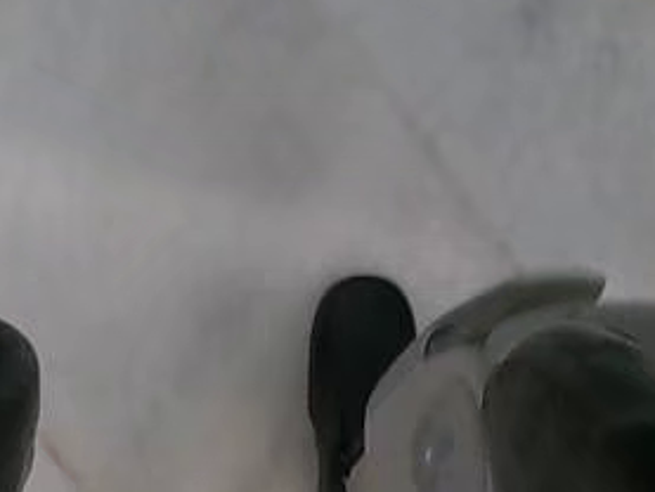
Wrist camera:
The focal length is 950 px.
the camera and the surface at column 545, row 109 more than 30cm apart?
yep
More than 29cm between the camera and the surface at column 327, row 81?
yep
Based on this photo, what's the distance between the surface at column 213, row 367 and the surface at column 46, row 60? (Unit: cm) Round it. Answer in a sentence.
Measured point to point, the surface at column 213, row 367 and the surface at column 46, row 60 are 22cm apart.
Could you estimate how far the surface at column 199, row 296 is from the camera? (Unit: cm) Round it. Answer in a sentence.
Measured from the camera, the surface at column 199, row 296 is 61cm away.
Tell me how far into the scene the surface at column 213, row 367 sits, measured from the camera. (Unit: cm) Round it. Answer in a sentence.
The surface at column 213, row 367 is at a depth of 61cm.
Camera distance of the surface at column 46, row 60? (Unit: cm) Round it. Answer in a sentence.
The surface at column 46, row 60 sits 59cm from the camera.
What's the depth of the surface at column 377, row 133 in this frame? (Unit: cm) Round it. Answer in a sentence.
From the viewpoint of this photo, the surface at column 377, row 133 is 63cm away.
